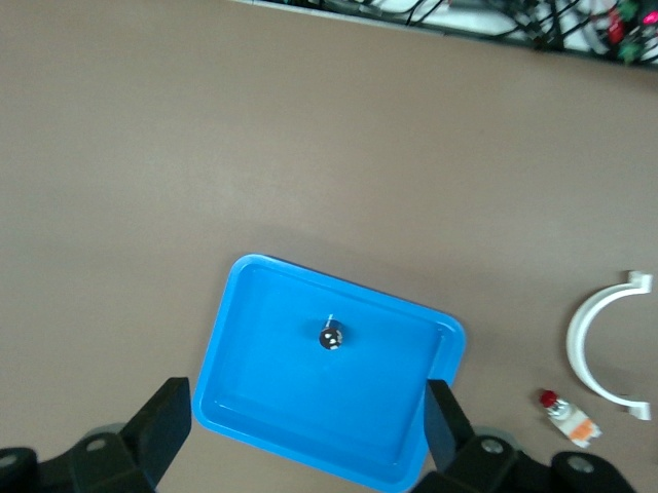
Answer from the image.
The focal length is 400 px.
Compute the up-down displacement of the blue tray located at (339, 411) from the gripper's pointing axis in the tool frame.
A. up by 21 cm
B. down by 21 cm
B.
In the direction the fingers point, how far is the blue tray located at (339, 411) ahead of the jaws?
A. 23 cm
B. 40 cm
B.
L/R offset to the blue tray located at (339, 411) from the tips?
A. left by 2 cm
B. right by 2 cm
B.
